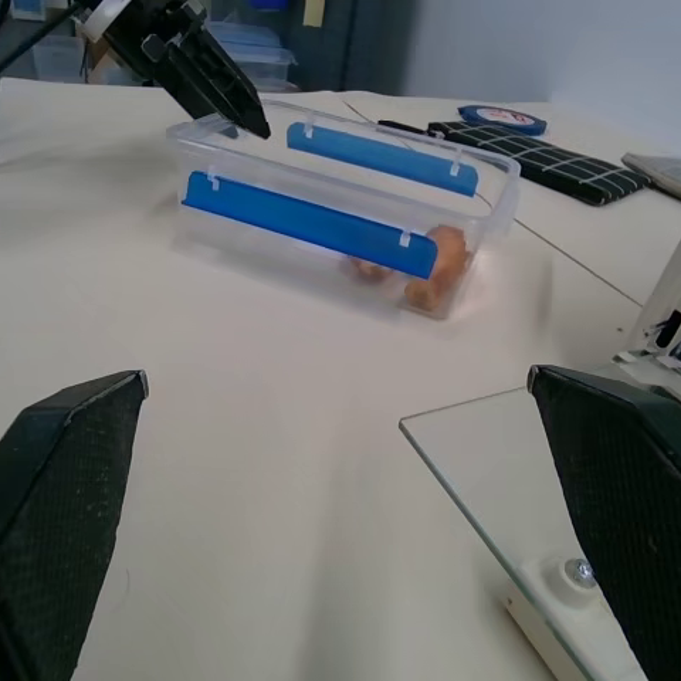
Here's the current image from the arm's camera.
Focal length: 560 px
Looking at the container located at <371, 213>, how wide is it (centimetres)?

Looks like 18.2cm.

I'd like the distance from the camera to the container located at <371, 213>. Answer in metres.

0.304m, roughly.

